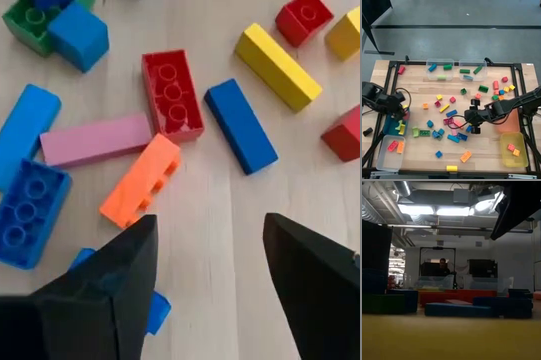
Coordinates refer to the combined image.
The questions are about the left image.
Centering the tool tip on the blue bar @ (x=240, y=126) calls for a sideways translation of 4 centimetres right.
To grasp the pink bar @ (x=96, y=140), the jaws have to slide left.
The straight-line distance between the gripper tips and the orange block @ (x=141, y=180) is 10 centimetres.
